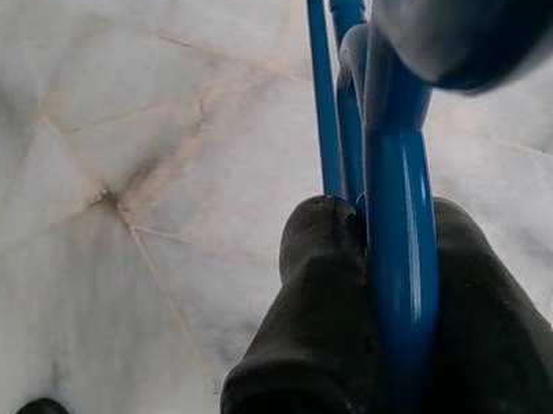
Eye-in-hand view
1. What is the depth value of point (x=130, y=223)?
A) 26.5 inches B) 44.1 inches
A
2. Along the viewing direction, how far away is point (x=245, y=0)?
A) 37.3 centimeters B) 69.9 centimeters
B
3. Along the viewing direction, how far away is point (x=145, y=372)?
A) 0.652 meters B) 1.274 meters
A
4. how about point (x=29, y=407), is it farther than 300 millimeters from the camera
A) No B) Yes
B
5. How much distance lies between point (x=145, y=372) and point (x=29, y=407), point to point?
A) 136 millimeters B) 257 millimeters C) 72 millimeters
A
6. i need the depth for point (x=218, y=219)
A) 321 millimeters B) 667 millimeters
B
